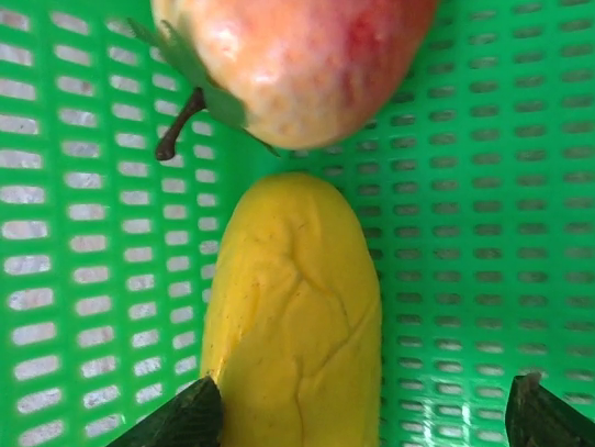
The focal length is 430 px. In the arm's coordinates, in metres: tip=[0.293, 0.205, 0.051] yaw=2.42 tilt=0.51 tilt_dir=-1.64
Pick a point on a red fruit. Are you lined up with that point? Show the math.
Red fruit: at (313, 54)
Where the gripper would land: (378, 383)
Error right in the picture ≈ -0.009 m
Error up in the picture ≈ 0.074 m
Picture right, in the arm's axes = (cos(yaw), sin(yaw)) = (cos(2.42), sin(2.42)) = (-0.751, 0.661)
Picture up, in the arm's axes = (-sin(yaw), cos(yaw)) = (-0.661, -0.751)
Move = error right × picture right + error up × picture up = -0.009 × (-0.751, 0.661) + 0.074 × (-0.661, -0.751) = (-0.042, -0.062) m
New position = tip + move = (0.293, 0.205) + (-0.042, -0.062) = (0.251, 0.143) m
Length of the move = √((-0.042)² + (-0.062)²) = 0.075 m
Lined up (within 0.02 m)? 0.075 ≥ 0.02, so no
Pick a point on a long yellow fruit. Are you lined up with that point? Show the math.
Long yellow fruit: at (291, 347)
Where the gripper would land: (378, 383)
Error right in the picture ≈ -0.016 m
Error up in the picture ≈ 0.012 m
Picture right, in the arm's axes = (cos(yaw), sin(yaw)) = (cos(2.42), sin(2.42)) = (-0.751, 0.661)
Picture up, in the arm's axes = (-sin(yaw), cos(yaw)) = (-0.661, -0.751)
Move = error right × picture right + error up × picture up = -0.016 × (-0.751, 0.661) + 0.012 × (-0.661, -0.751) = (0.004, -0.020) m
New position = tip + move = (0.293, 0.205) + (0.004, -0.020) = (0.297, 0.185) m
Length of the move = √(0.004² + (-0.020)²) = 0.02040 m
Lined up (within 0.02 m)? 0.02040 ≥ 0.02, so no
